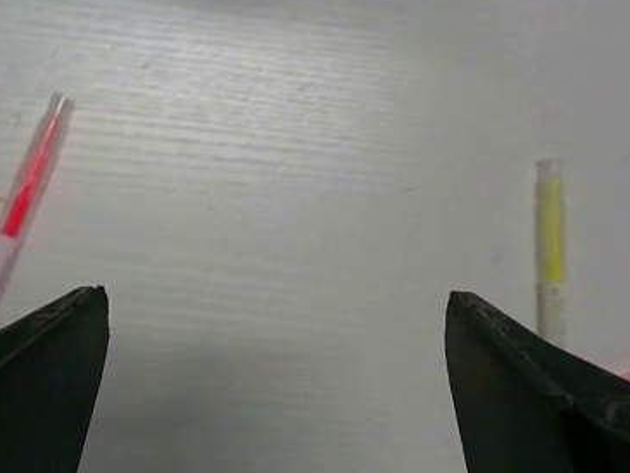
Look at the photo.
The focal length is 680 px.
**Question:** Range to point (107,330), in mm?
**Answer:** 152 mm

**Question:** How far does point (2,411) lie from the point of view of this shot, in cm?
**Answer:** 9.8 cm

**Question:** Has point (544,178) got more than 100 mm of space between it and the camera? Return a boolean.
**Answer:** true

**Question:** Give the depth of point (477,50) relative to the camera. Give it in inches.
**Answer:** 11.3 in

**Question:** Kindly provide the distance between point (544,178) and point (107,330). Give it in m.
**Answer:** 0.210 m

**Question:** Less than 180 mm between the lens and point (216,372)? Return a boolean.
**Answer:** false

